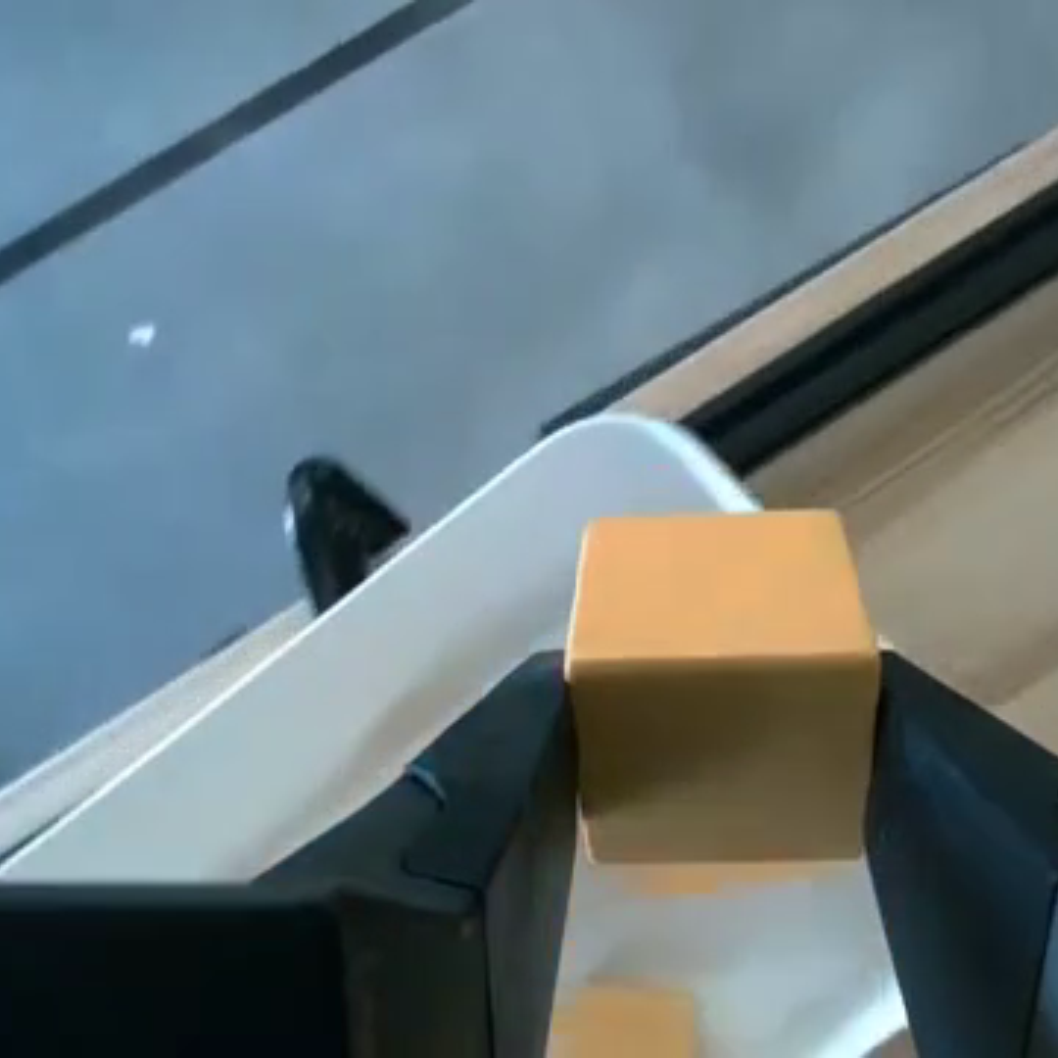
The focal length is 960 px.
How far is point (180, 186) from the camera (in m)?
1.55
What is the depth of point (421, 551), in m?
0.23
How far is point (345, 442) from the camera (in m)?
1.33
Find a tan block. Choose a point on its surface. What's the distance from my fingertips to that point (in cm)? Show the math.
Where the fingertips would meet: at (717, 704), depth ≈ 11.0 cm
Tan block: at (724, 642), depth ≈ 9.4 cm
Forward = object depth - fingertip depth = 9.4 - 11.0 = -1.6 cm
Right of the fingertips ≈ -0.1 cm
Down from the fingertips ≈ -0.9 cm
Straight-line distance = sqrt(forward^2 + right^2 + down^2) = sqrt((-1.6)^2 + (-0.1)^2 + (-0.9)^2) = 1.8 cm
